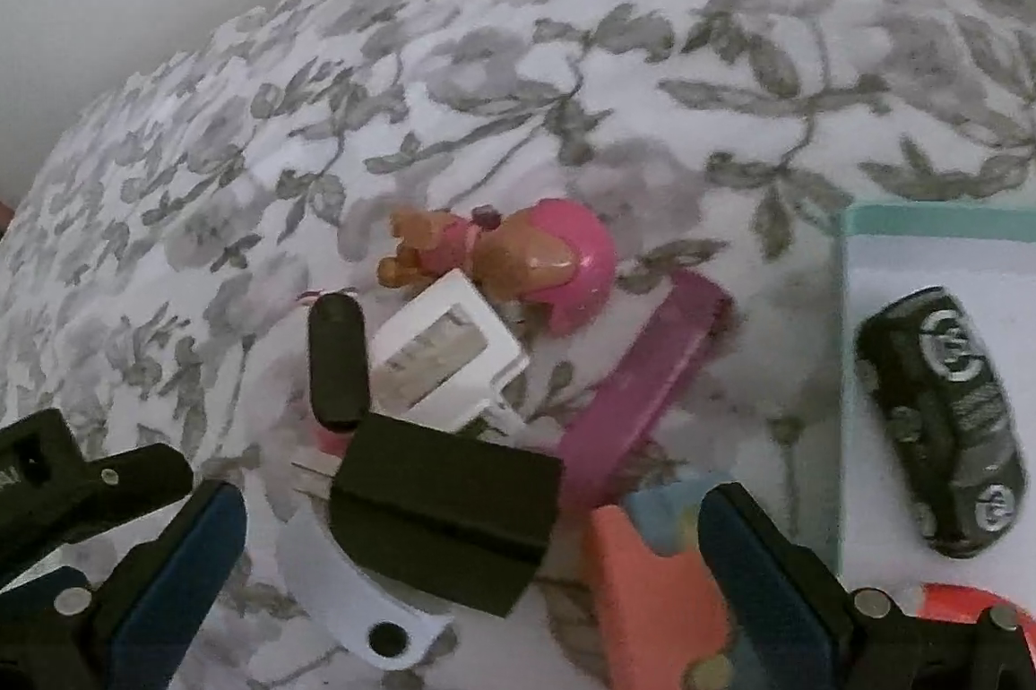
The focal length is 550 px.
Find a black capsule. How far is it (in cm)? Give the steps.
Location: (337, 360)
Edges: (308, 365), (367, 361)
Size in the image = √((367 − 308)² + (365 − 361)²) = 59 px
Actual size ≈ 1.7 cm
Depth = focal length × actual size ÷ size in the image = 550 × 1.7 ÷ 59 = 15.8 cm
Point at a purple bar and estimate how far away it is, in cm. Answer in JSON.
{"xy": [655, 383], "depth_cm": 14.6}
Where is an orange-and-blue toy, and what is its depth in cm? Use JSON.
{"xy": [664, 625], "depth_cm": 10.7}
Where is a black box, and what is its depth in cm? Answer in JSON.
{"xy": [449, 517], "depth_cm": 11.3}
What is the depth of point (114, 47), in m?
0.543
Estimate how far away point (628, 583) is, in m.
0.114
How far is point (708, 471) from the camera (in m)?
0.136
